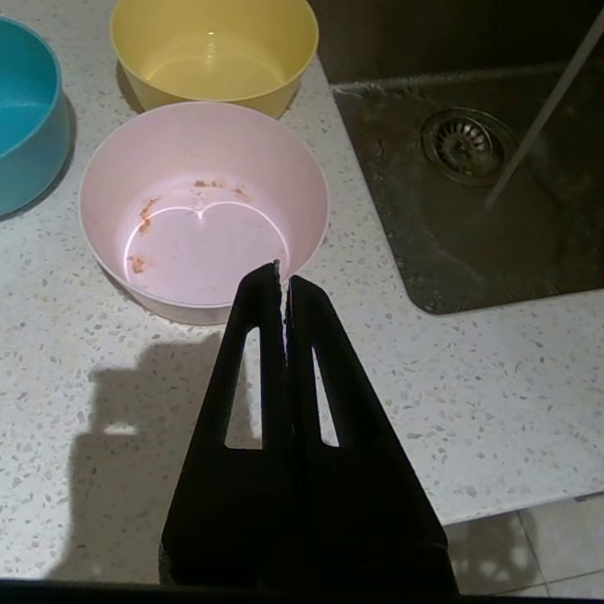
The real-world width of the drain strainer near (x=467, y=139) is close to 0.10 m.
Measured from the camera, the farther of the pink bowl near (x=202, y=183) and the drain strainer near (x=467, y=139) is the drain strainer.
